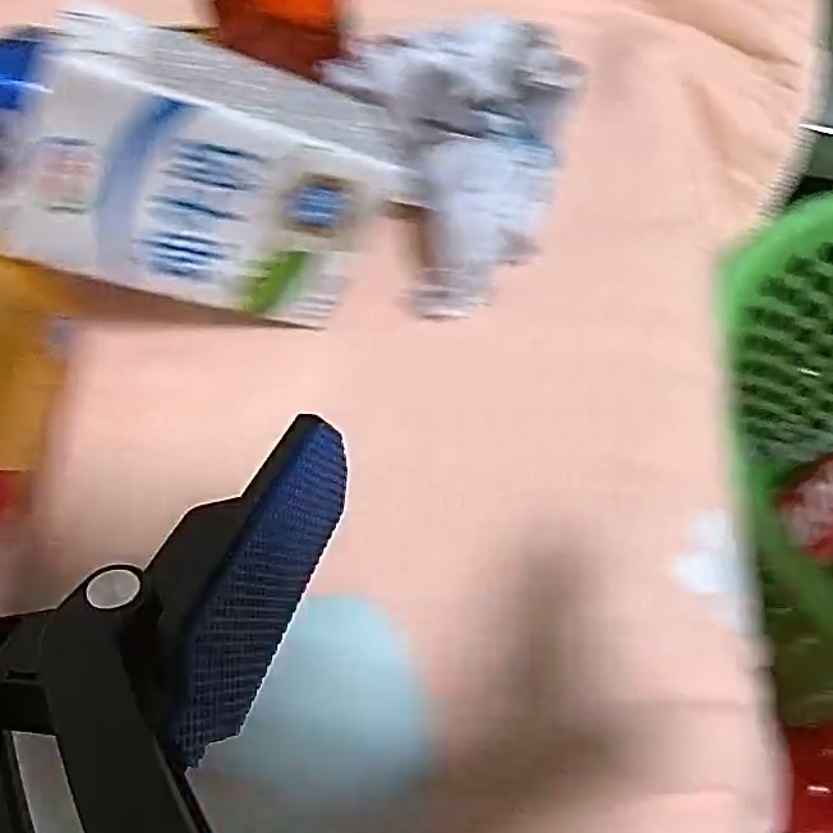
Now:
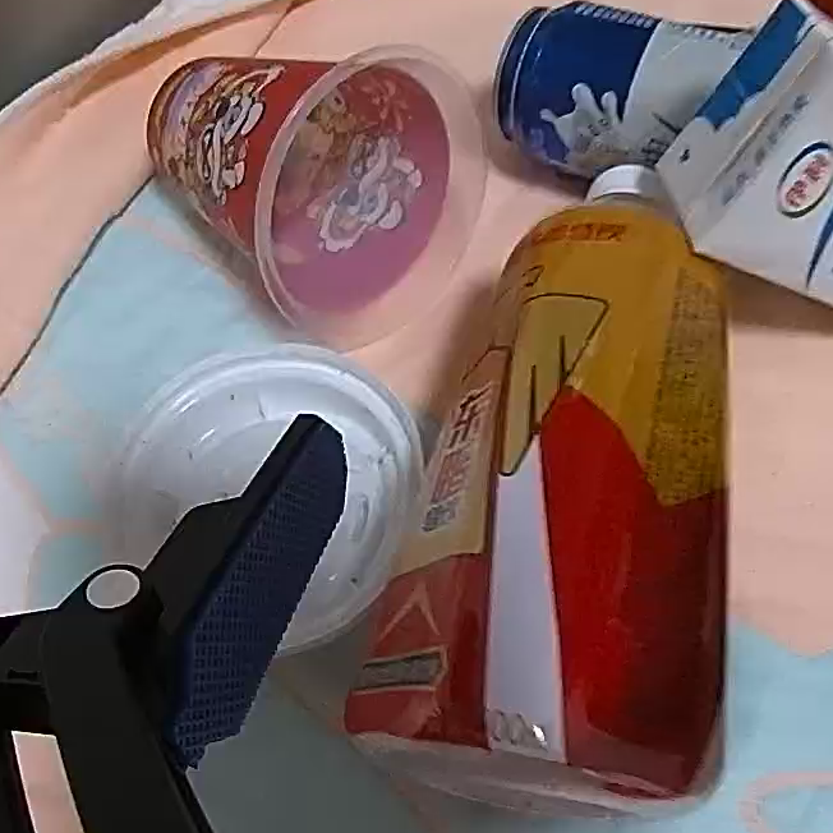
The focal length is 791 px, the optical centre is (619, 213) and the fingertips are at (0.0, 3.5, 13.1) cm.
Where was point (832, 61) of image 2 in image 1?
[52, 56]
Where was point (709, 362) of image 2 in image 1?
out of view
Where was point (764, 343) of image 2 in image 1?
[158, 342]
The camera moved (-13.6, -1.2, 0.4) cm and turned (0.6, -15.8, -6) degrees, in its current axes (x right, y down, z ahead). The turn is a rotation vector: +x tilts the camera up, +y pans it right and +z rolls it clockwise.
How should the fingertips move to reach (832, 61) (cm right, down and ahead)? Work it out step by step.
Match in image 1: (52, 56)
Lens distortion: too large to triangulate
Estimated depth: about 17.9 cm
Right of the camera: about 5.0 cm
Down from the camera: about -3.6 cm
From the fingertips = (right, down, depth) - fingertips = (5.0, -3.6, 17.9) - (0.0, 3.5, 13.1) = (5.0, -7.1, 4.8) cm
Is that point where the fingertips would close? no
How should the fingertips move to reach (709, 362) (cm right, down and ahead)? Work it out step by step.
Match in image 1: out of view, so can't triangulate
Estimated depth: about 17.9 cm
Right of the camera = (x - centre x) * depth / focal length = (709 - 619) * 17.9 / 791 = 2.0 cm
Down from the camera = (y - centre y) * depth / focal length = (362 - 213) * 17.9 / 791 = 3.4 cm
From the fingertips = (right, down, depth) - fingertips = (2.0, 3.4, 17.9) - (0.0, 3.5, 13.1) = (2.0, -0.1, 4.8) cm
Is that point where the fingertips would close? no
